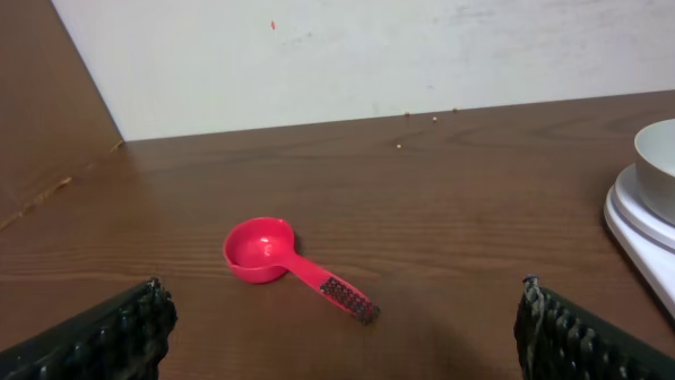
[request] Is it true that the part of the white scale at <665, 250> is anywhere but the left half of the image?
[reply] yes
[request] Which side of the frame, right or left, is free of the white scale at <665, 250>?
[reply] left
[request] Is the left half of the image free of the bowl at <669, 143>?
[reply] yes
